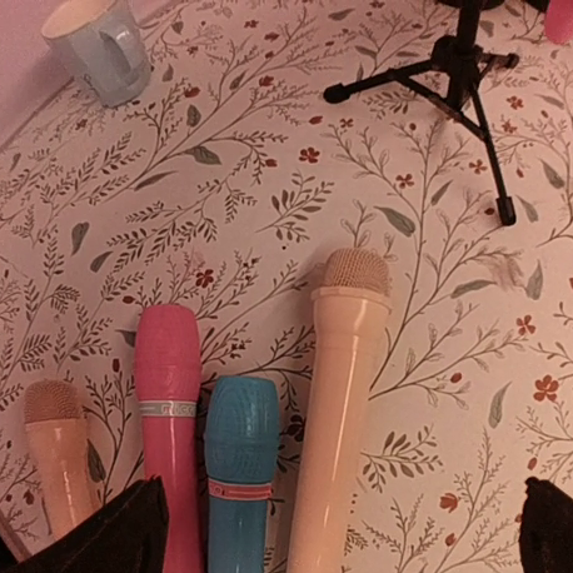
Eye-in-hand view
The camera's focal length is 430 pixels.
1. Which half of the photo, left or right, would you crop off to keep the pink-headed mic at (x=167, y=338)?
right
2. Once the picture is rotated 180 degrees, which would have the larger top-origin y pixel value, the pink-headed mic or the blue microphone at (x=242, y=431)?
the pink-headed mic
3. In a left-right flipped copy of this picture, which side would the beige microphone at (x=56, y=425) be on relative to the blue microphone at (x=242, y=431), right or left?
right
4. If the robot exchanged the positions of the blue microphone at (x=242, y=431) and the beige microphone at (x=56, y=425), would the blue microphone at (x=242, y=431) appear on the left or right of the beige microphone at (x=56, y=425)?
left
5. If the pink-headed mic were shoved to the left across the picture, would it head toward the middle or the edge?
the edge
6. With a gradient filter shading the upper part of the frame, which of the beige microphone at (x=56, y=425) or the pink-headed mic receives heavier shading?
the pink-headed mic
